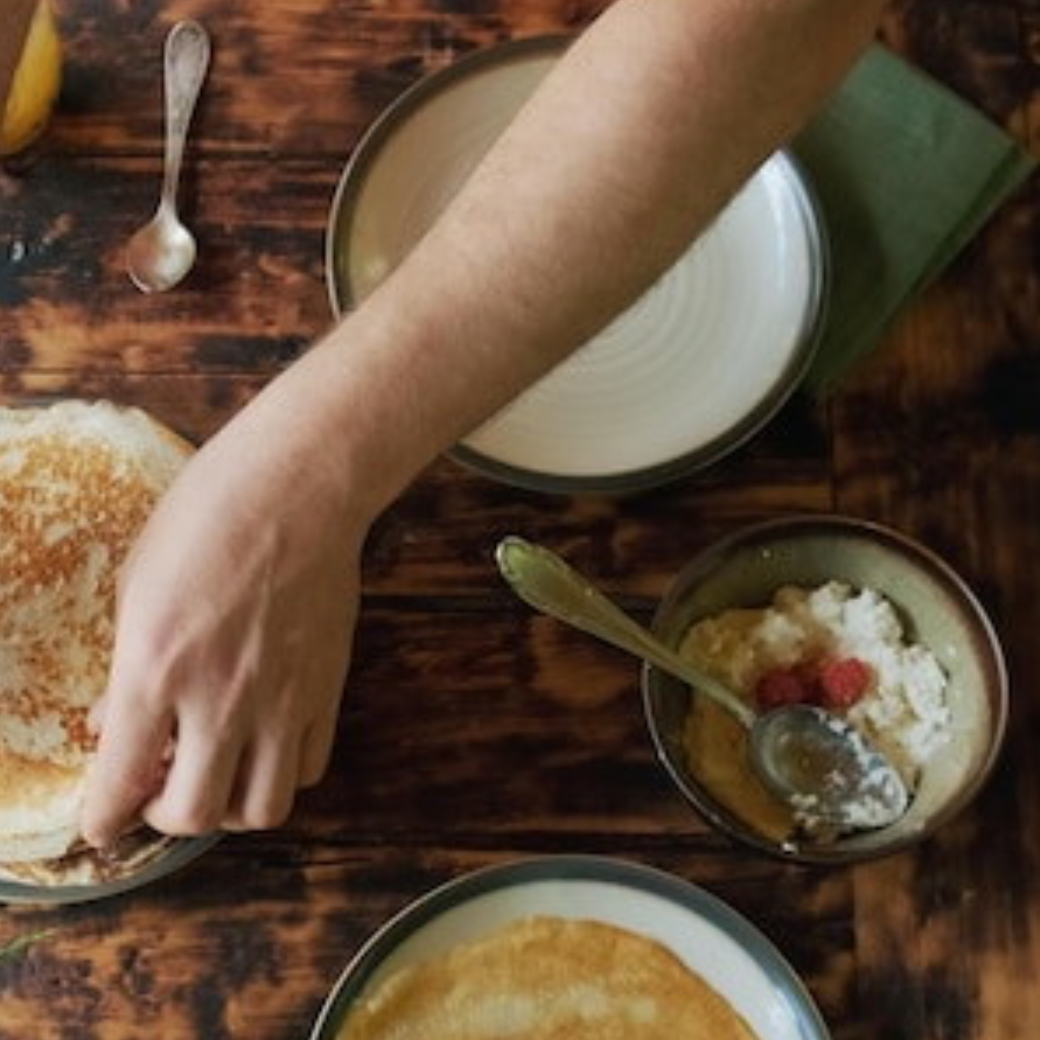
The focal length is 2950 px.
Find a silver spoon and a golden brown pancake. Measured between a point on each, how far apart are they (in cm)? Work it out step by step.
Silver spoon: pixel (775, 733), depth ~ 116.1 cm
Golden brown pancake: pixel (12, 649), depth ~ 118.4 cm
Offset in the image plane ~ 30.4 cm
Depth offset = 118.4 - 116.1 = 2.3 cm
Straight-line distance = sqrt(offset in the image plane**2 + depth offset**2) = sqrt(30.4**2 + 2.3**2) = 30.5 cm
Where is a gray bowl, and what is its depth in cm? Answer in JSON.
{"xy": [922, 625], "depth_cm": 118.5}
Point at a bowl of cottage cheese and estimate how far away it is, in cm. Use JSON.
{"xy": [838, 663], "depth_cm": 118.0}
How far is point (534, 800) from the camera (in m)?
1.195
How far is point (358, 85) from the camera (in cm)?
127.8
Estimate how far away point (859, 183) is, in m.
1.245
